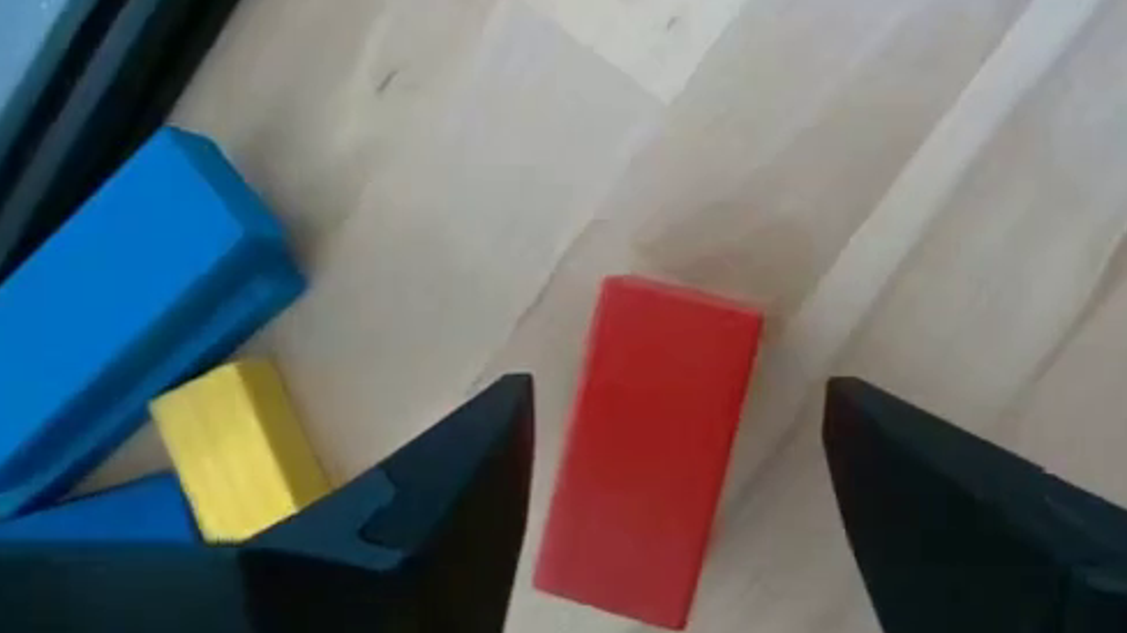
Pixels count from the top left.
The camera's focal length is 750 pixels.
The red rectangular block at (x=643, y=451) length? around 0.060 metres
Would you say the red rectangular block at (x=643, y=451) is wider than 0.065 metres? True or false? false
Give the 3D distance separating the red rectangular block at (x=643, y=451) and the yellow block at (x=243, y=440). around 0.090 metres
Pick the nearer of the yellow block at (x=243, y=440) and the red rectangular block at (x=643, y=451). the red rectangular block
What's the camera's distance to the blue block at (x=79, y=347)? around 0.151 metres
